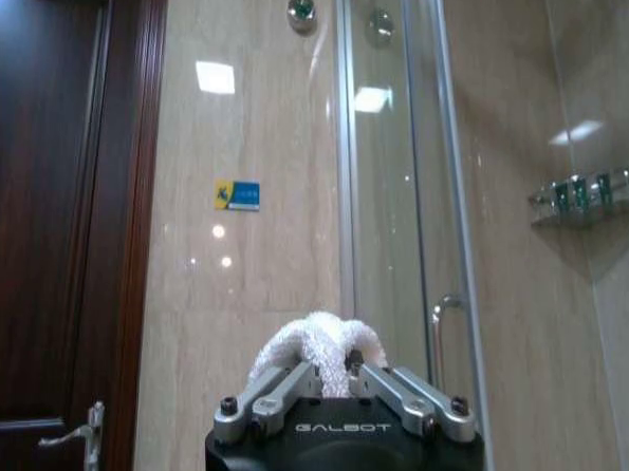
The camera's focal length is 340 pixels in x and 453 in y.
What is the distance between the camera and pixel 173,278 (centimeters)? Answer in a sentence.
Answer:
Pixel 173,278 sits about 86.3 centimetres away.
Depth estimate for pixel 228,44, please. In centimeters, please. Answer in a sentence.
Answer:
The depth is 103.6 centimetres.
Estimate how far pixel 134,270 lies from pixel 173,278 in the physical scene. In centimeters, please. Tell me briefly.
Answer:
roughly 8.9 centimetres
